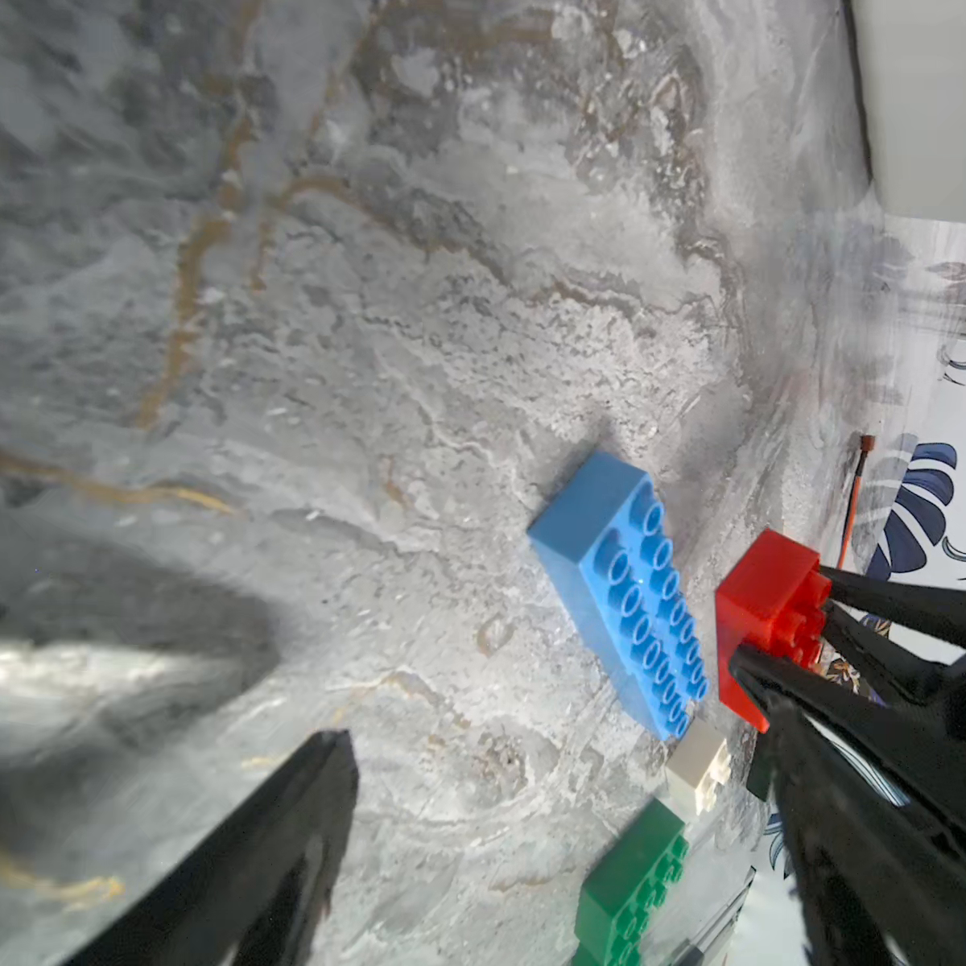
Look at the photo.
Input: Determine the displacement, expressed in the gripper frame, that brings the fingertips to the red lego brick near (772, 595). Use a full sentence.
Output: Move 7.6 cm to the right, 4.3 cm down and 9.3 cm forward.
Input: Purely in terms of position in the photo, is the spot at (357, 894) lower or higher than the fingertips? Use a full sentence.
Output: The spot at (357, 894) is lower in the photo.
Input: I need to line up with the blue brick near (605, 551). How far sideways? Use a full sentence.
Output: Taken left-right from the claw, the blue brick near (605, 551) is located 1.0 cm to the right.
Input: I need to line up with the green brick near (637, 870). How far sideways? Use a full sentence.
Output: Taken left-right from the claw, the green brick near (637, 870) is located 3.5 cm to the right.
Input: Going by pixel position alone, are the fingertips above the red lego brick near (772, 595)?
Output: No.
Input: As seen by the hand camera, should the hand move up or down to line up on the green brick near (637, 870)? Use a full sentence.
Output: Judging by the wrist camera, the tool tip reaches alignment with the green brick near (637, 870) by moving down.
